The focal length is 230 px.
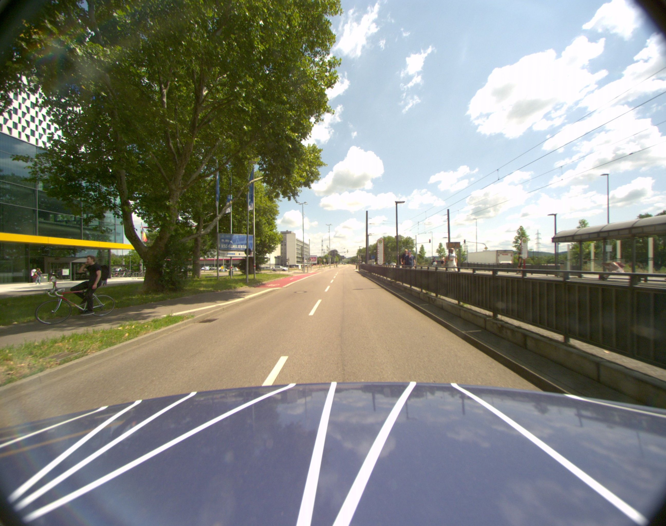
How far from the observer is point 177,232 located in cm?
1209

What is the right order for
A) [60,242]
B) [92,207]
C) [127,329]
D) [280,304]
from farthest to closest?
[60,242]
[92,207]
[280,304]
[127,329]

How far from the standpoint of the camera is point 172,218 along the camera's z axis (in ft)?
35.8

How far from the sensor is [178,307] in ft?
30.4

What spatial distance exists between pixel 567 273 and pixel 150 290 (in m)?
24.7

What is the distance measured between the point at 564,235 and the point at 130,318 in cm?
2265

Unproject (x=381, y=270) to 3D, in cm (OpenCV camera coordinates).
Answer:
(361, 38, 1784)

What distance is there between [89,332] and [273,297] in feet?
22.5

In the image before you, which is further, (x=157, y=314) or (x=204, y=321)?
(x=157, y=314)

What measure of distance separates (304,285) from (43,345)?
540 inches

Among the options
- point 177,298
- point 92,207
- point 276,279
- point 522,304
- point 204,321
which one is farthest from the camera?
point 276,279

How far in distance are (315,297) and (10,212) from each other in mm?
53587

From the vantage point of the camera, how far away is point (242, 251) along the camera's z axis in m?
22.1

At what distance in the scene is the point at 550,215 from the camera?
669 inches

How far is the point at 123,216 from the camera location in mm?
11145

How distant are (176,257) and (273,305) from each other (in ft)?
21.2

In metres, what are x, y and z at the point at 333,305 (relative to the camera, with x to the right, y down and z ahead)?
(-0.03, 1.57, 9.19)

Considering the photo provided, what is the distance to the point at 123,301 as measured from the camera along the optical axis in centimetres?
1010

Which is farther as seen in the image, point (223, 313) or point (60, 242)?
point (60, 242)

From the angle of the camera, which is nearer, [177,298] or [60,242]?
[177,298]

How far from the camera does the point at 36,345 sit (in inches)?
202

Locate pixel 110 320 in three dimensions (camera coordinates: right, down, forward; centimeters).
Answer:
(-702, 172, 733)

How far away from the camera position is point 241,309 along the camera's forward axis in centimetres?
919
